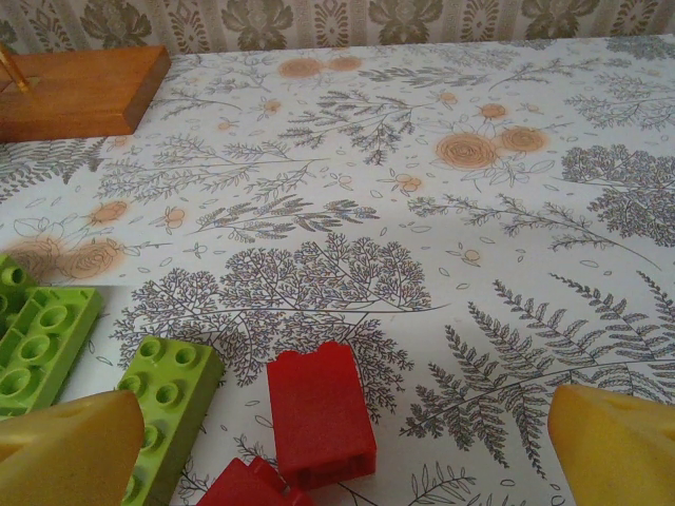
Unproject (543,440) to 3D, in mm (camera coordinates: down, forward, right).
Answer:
(72, 157, 78)

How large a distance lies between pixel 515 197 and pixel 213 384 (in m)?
0.195

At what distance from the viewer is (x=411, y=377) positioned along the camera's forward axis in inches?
6.95

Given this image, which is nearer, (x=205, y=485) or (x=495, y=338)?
(x=205, y=485)

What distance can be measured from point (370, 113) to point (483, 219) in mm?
133

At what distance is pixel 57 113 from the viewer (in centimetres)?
30.7

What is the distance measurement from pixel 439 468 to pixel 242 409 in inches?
3.22

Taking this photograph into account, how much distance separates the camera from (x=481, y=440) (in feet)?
0.519

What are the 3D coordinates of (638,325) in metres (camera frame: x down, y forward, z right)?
(0.033, 0.186, 0.136)

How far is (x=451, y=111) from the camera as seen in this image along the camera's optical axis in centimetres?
31.1

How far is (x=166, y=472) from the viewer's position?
0.145 metres

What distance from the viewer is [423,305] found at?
20.0cm

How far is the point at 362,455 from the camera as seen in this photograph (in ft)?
0.432

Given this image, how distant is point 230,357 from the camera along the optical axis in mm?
187

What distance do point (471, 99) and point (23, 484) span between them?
0.338 m

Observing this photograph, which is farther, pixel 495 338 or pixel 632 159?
pixel 632 159

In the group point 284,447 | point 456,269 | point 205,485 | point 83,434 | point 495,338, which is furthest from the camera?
point 456,269
